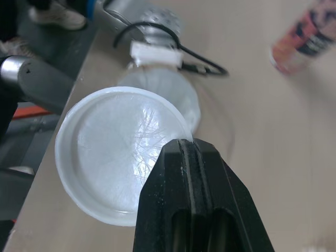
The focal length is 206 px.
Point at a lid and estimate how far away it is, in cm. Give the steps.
Position in the image: (105, 157)
Edge pixels: (77, 204), (153, 93)
Apparent span = √((153 − 77)² + (204 − 93)²) = 135 px
True span ≈ 6.8 cm
Distance from the camera = focal length × true span ÷ apparent span = 206 × 6.8 ÷ 135 = 10.4 cm
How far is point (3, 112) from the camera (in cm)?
38.4
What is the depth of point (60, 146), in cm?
10.2
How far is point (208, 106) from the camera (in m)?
0.313
